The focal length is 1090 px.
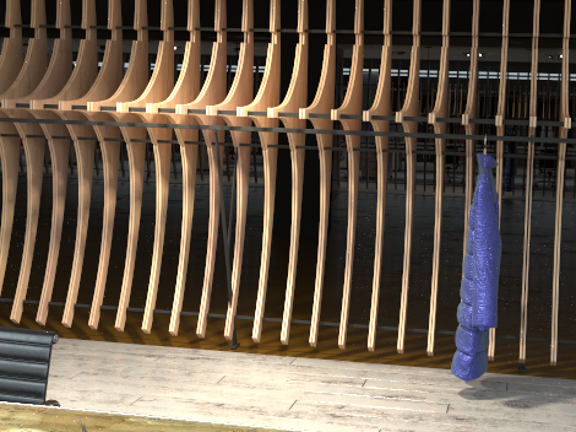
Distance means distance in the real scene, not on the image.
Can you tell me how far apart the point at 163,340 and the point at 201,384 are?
4.00 ft

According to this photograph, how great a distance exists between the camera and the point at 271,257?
11.5 metres

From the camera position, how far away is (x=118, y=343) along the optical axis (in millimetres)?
7107

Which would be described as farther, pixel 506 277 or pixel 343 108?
pixel 506 277

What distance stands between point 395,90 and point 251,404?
8363mm

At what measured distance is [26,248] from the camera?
735cm

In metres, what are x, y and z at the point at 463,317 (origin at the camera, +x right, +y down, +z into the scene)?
(0.96, 0.55, 5.93)

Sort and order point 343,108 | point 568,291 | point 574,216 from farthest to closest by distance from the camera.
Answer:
point 574,216 → point 568,291 → point 343,108

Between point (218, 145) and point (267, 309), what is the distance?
7.67 ft

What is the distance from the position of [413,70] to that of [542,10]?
6.66 m

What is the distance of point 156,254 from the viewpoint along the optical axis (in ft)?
23.5

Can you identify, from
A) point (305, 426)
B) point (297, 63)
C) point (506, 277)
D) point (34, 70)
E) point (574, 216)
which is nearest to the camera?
point (305, 426)

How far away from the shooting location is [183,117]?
693 centimetres

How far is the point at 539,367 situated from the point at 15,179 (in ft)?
12.2

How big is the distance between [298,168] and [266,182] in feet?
0.74

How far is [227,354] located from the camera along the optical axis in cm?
689

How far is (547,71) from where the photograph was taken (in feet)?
43.2

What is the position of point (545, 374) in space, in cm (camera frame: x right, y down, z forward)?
(157, 96, 668)

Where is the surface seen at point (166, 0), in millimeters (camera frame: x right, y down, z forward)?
(-795, -1403, 7024)

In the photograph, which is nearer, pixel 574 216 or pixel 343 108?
pixel 343 108

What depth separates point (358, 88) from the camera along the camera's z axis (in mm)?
6845

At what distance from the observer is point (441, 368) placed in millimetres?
6745

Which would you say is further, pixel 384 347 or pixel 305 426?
pixel 384 347
